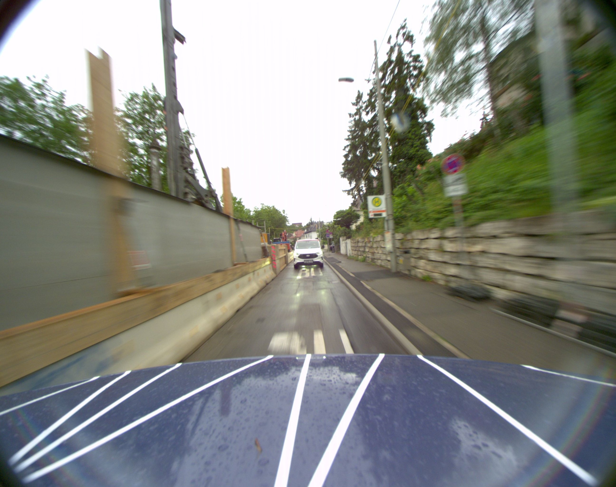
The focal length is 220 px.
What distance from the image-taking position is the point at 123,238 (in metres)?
2.84

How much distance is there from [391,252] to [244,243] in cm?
576

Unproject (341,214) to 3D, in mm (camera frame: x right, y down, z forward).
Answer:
(3990, -3832, 26675)

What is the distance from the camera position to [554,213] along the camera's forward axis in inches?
153

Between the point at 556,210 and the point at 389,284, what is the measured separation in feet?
14.4

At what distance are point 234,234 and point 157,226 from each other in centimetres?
369

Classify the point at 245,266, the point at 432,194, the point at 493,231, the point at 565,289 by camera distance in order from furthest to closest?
the point at 432,194 > the point at 245,266 > the point at 493,231 > the point at 565,289

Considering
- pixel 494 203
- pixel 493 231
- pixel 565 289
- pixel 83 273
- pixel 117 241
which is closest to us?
pixel 83 273

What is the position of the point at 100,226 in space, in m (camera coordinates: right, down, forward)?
(-2.50, -0.24, 2.59)

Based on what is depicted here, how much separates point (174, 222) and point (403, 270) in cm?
676

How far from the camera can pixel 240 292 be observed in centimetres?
603

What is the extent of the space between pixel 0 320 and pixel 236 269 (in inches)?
209

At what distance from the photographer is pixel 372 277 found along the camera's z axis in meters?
9.01

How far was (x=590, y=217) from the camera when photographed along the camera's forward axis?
3.06m

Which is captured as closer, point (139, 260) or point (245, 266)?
point (139, 260)

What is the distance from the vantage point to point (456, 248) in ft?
18.6

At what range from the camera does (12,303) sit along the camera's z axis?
5.92 feet

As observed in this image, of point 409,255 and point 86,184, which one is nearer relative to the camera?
point 86,184

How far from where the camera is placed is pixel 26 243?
1919 millimetres

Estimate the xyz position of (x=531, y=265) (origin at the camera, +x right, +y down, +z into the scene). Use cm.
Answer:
(383, 35, 373)

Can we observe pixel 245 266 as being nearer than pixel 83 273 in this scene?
No

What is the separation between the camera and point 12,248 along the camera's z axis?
6.00ft

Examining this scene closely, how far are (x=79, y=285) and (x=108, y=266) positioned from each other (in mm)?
350
